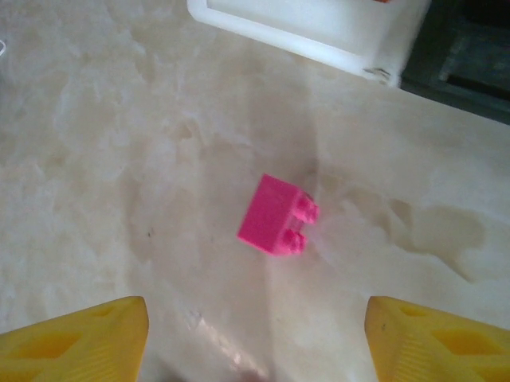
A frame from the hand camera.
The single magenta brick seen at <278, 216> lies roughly 0.049 metres from the fingertips.
